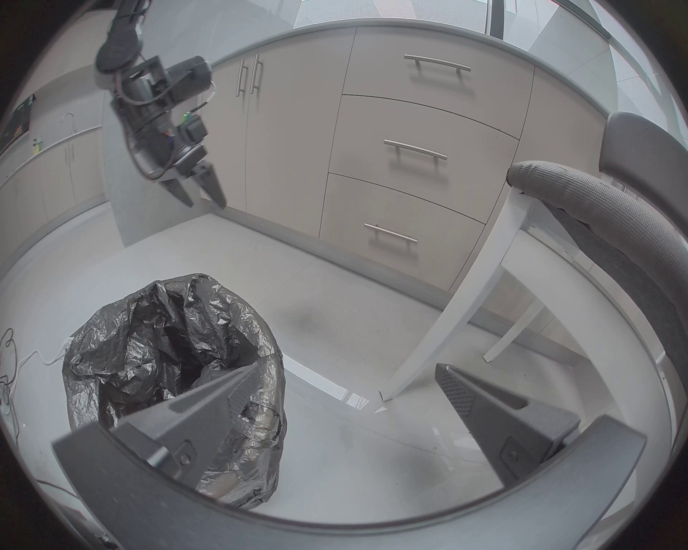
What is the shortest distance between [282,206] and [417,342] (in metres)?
0.635

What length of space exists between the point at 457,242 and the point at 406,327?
28.4cm

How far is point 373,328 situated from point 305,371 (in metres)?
0.225

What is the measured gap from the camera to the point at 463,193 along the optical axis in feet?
1.255

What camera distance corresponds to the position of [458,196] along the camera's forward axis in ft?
1.281

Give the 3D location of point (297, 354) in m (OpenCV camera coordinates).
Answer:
(-0.108, 0.184, 0.403)

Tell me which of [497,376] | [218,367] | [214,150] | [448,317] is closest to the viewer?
[218,367]

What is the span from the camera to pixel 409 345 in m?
0.482

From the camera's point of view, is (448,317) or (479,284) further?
(448,317)

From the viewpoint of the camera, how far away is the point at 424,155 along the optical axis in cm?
37.9

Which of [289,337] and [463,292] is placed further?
[289,337]

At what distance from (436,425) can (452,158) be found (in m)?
0.605

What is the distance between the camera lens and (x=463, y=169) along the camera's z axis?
13.99 inches

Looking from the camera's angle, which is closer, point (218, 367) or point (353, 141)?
point (218, 367)

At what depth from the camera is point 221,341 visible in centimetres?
16.1

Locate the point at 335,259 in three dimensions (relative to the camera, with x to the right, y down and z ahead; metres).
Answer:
(-0.033, -0.061, 0.729)

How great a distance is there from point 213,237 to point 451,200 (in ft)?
3.033

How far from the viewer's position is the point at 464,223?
415mm

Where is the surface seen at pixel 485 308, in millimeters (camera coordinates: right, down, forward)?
(444, 104, 491)

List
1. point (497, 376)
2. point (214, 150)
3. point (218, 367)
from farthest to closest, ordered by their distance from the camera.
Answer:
1. point (214, 150)
2. point (497, 376)
3. point (218, 367)

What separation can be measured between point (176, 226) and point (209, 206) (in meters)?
0.231

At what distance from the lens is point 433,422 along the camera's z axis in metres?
0.314

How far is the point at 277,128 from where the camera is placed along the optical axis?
483 mm
